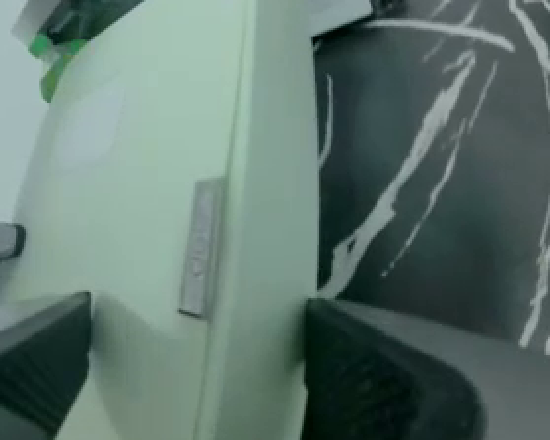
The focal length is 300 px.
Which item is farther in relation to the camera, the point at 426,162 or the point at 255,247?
the point at 426,162

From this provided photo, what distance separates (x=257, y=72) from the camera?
0.087 m

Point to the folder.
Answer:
[180, 298]

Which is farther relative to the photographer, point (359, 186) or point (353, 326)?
point (359, 186)

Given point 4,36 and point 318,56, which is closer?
point 318,56

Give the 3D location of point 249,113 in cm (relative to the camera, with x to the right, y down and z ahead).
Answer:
(-0.7, -3.1, 8.3)

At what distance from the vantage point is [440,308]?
6.44 inches

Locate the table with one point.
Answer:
[545,180]

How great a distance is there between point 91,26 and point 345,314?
41.1 cm

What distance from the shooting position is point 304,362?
0.102 m

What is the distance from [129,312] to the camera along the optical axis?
0.282ft

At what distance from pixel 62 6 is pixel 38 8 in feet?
0.134

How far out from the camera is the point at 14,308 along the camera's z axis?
0.060 metres

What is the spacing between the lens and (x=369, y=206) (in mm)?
209

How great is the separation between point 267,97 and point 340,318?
0.069m

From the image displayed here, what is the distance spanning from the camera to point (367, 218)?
20.6 centimetres

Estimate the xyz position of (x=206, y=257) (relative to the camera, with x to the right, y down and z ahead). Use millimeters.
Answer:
(-17, 10, 74)

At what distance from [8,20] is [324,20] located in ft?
3.025

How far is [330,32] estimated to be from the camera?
304 mm
